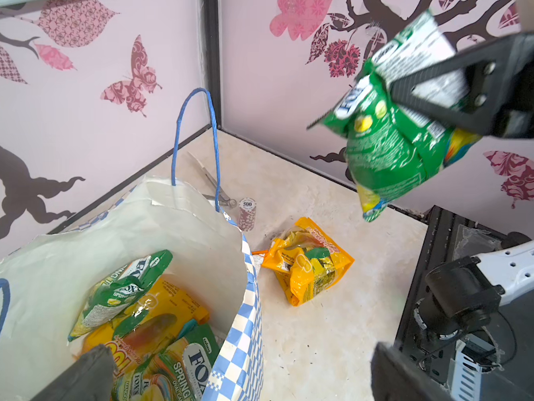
In a Ken Burns effect going from the yellow gummy packet at (304, 256) to the labelled green packet at (124, 286), does the view drift right or left? Answer in JSON. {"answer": "left"}
If only the right half of the picture were kept, would the labelled green packet at (124, 286) be cropped out? Answer in JSON. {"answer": "yes"}
